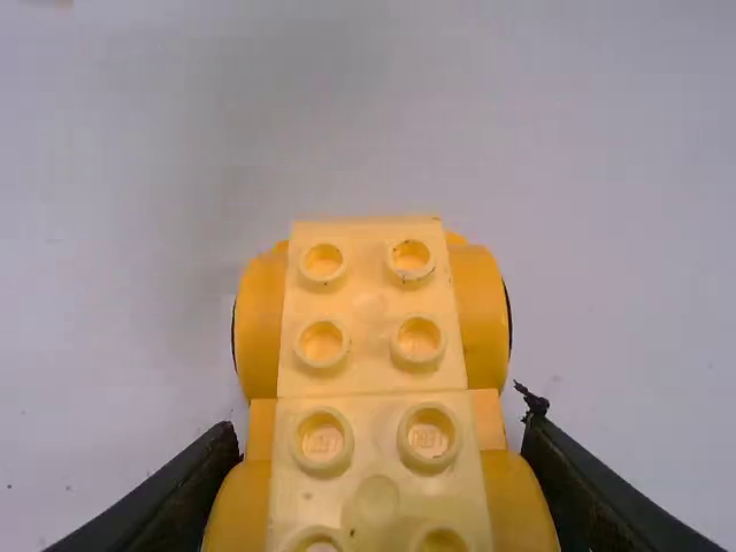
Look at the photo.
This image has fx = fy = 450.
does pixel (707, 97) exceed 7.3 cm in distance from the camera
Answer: Yes
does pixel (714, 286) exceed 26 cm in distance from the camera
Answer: No
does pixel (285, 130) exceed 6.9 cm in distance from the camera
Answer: Yes
